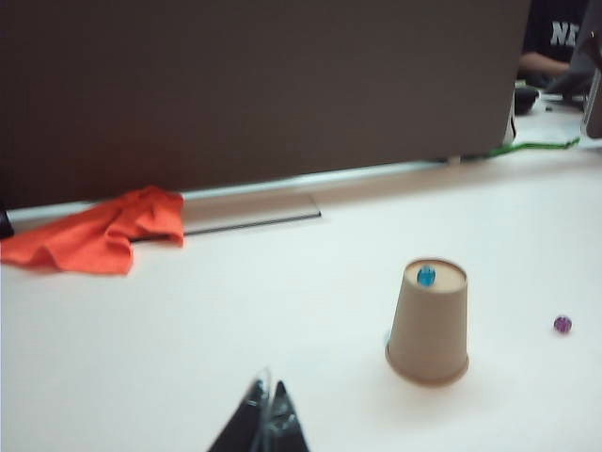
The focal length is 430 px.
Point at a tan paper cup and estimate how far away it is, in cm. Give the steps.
Pixel: (428, 323)
Endpoints: (427, 258), (427, 383)
Apparent size = 383 - 258 = 125 px
Actual size ~ 11.0 cm
Distance from the camera = focal length * actual size / apparent size = 430 * 11.0 / 125 = 37.8 cm
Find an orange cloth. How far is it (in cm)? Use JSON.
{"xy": [99, 231], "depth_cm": 62.2}
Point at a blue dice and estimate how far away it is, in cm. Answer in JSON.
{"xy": [426, 277], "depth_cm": 36.1}
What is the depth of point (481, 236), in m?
0.609
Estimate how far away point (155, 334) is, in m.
0.448
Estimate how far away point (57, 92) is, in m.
0.610
